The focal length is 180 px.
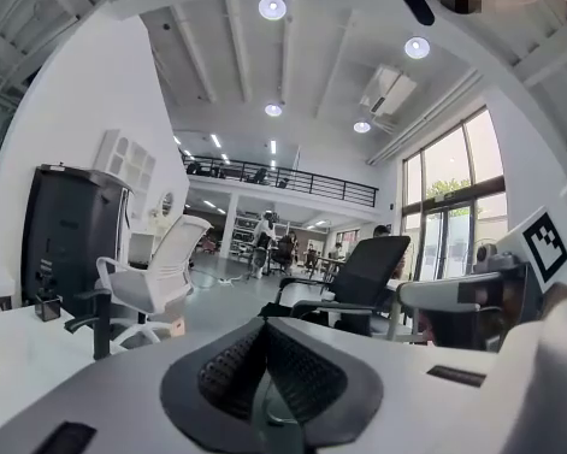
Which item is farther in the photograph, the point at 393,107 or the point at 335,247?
the point at 335,247

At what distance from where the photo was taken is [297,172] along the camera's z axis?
6.53 metres

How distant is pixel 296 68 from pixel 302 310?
6.49 meters

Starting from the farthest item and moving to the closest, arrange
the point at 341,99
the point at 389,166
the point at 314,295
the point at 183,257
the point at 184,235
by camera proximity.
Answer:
the point at 389,166, the point at 341,99, the point at 314,295, the point at 183,257, the point at 184,235

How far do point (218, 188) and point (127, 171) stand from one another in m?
4.25

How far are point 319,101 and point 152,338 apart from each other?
23.864 feet

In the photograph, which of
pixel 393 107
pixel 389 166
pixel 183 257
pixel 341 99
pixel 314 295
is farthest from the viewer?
pixel 389 166

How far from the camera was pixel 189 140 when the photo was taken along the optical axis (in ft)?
22.46

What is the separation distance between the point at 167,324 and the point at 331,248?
640.5cm

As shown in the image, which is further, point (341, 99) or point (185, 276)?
point (341, 99)

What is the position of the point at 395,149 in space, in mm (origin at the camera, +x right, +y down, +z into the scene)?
(3775, -2567, 5409)

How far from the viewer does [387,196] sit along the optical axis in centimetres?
602.3

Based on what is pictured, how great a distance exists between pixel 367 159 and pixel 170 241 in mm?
7442

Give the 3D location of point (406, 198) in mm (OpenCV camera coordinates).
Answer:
(4067, -955, 5456)

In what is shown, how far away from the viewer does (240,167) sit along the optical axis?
22.060 ft

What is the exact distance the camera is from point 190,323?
138.2 cm

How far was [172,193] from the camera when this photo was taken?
355.5 cm

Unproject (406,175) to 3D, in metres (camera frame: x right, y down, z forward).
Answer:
(4.220, -1.765, 5.571)

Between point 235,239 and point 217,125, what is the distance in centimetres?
443.6

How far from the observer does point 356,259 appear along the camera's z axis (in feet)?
3.43

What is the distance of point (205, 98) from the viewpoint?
578.2cm

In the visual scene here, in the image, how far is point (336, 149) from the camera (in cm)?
655.0

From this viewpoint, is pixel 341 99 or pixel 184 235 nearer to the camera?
pixel 184 235
